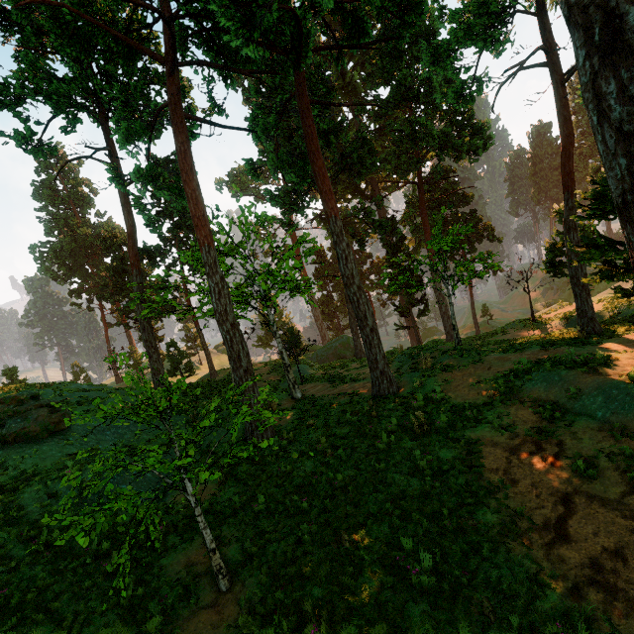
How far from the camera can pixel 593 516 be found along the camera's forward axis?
612 cm

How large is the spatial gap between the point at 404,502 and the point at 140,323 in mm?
22553

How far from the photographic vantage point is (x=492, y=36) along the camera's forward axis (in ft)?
42.1

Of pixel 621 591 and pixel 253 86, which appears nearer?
pixel 621 591

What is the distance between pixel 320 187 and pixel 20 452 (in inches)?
654

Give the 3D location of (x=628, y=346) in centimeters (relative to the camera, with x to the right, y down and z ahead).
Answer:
(1279, 120, 1302)

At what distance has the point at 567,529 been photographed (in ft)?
20.0

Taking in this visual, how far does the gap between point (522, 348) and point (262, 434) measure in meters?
13.5

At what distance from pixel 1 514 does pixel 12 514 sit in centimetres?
33

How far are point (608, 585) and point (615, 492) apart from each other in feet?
7.26

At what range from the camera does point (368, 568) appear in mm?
6508

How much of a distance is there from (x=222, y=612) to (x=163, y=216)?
1395 inches

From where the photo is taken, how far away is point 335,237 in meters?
15.4

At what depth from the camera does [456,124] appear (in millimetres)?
29578

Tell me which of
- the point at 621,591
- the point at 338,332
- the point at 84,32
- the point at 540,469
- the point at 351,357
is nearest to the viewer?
the point at 621,591

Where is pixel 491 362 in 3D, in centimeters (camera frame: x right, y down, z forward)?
(819, 211, 1484)

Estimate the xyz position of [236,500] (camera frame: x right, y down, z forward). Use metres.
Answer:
(-2.55, 5.81, 10.03)

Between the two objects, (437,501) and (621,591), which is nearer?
(621,591)

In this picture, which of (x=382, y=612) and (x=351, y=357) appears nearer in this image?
(x=382, y=612)

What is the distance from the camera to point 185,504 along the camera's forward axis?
10.6m

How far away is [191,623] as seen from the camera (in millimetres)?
6402

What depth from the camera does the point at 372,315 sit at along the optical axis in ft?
50.8

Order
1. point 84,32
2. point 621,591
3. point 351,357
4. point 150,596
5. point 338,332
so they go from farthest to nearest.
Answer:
point 338,332 → point 351,357 → point 84,32 → point 150,596 → point 621,591
